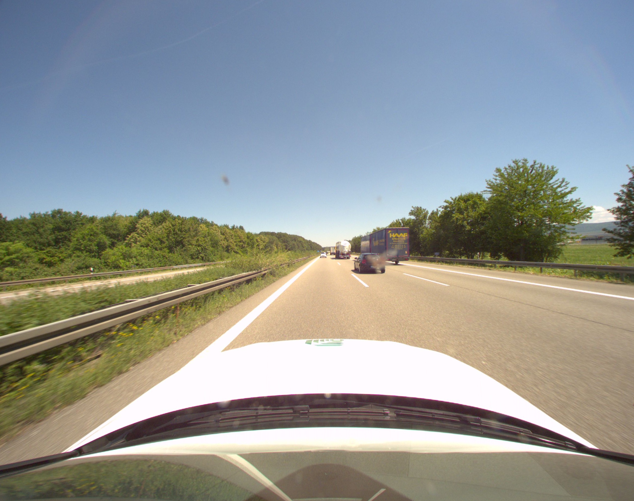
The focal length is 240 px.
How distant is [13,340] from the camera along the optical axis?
2492 millimetres

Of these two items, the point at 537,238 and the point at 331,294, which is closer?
the point at 331,294

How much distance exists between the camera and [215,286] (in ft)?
23.4

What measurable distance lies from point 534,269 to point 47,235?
88.3 metres

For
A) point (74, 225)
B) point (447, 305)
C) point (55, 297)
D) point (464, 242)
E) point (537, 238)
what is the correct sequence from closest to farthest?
point (55, 297) → point (447, 305) → point (537, 238) → point (464, 242) → point (74, 225)

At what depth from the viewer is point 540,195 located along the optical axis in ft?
72.7

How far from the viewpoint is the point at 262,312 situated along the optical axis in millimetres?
6104

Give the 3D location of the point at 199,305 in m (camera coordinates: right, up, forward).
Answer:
(-3.15, -1.45, 6.15)

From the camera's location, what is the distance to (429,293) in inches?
328

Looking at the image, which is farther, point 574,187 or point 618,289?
point 574,187

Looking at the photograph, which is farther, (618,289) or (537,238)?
(537,238)

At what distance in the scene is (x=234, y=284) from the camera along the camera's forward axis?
9.63 metres

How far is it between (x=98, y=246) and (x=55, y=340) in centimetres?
6943

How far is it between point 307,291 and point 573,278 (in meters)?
13.7

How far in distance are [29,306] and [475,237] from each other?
1310 inches

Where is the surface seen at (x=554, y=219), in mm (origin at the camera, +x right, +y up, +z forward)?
(19588, 2456, 19919)

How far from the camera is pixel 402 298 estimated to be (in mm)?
7556

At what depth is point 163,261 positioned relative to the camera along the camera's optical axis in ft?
122

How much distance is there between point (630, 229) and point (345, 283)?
16780 millimetres

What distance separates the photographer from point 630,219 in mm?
15626

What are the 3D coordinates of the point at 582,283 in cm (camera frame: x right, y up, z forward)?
(1112, -146, 1009)

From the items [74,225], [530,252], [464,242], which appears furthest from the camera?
[74,225]

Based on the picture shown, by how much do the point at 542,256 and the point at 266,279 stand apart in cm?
2545
